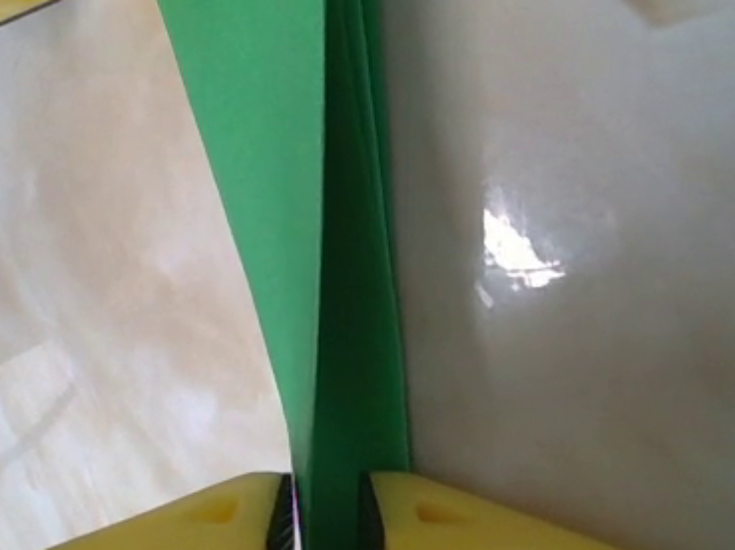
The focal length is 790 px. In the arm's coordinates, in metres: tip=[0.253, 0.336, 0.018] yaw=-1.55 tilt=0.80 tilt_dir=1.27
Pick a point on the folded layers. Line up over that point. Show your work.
Folded layers: at (283, 86)
Spot straight below the gripper: (328, 510)
Offset right in the picture: about -0.008 m
Offset up in the picture: about 0.049 m
Picture right, in the arm's axes = (cos(yaw), sin(yaw)) = (cos(-1.55), sin(-1.55)) = (0.021, -1.000)
Picture up, in the arm's axes = (-sin(yaw), cos(yaw)) = (1.000, 0.021)
Move = offset right * picture right + offset up * picture up = -0.008 * (0.021, -1.000) + 0.049 * (1.000, 0.021) = (0.049, 0.009) m
Goal = tip + move = (0.253, 0.336) + (0.049, 0.009) = (0.302, 0.345) m
Length of the move = sqrt(0.049^2 + 0.009^2) = 0.050 m
Lined up to begin with (within 0.02 m)? 0.050 >= 0.02, so no
